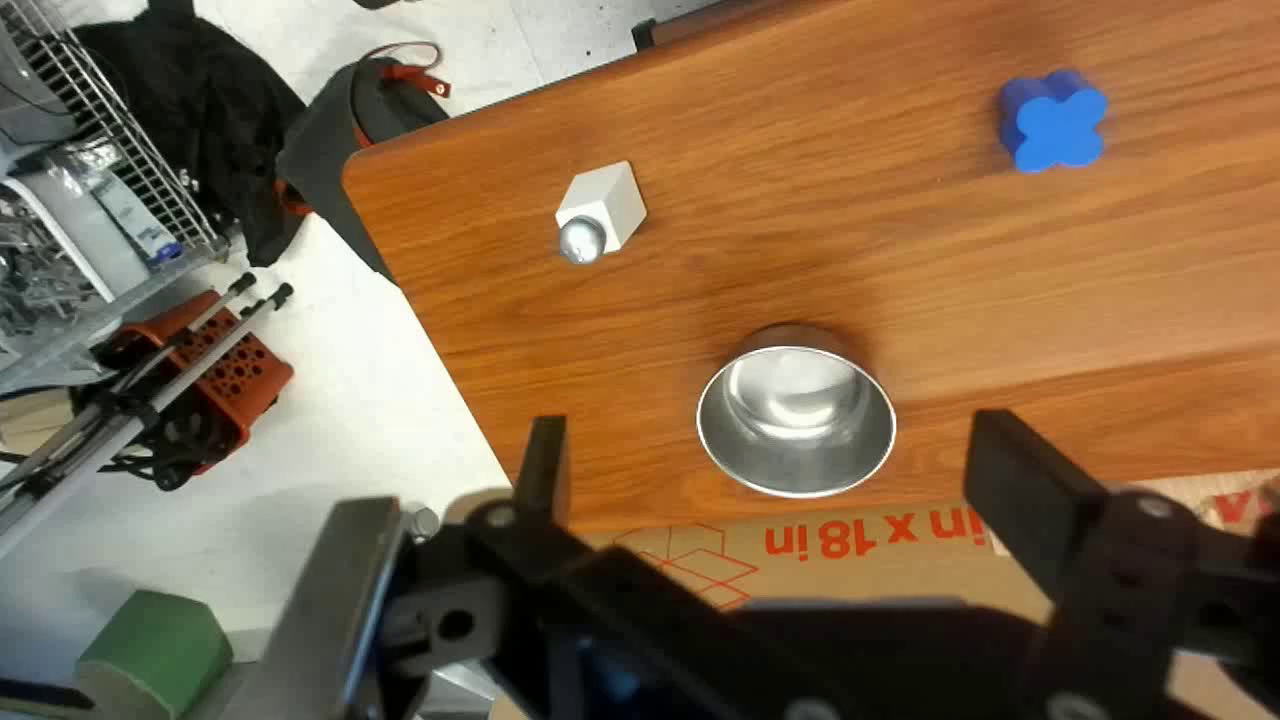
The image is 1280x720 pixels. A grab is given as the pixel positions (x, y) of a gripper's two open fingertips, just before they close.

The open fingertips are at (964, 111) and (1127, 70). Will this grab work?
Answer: Yes

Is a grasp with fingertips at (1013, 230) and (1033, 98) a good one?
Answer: No

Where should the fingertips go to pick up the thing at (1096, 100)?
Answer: [[978, 124], [1112, 101]]

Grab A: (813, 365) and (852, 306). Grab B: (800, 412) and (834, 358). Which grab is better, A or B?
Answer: A

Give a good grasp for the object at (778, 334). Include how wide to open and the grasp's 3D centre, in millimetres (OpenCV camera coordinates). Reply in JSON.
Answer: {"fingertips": [[804, 358], [807, 295]], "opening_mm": 46, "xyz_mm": [102, -22, 457]}

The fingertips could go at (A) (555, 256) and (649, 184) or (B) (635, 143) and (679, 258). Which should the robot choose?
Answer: A

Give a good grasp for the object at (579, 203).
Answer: [[533, 172], [658, 264]]

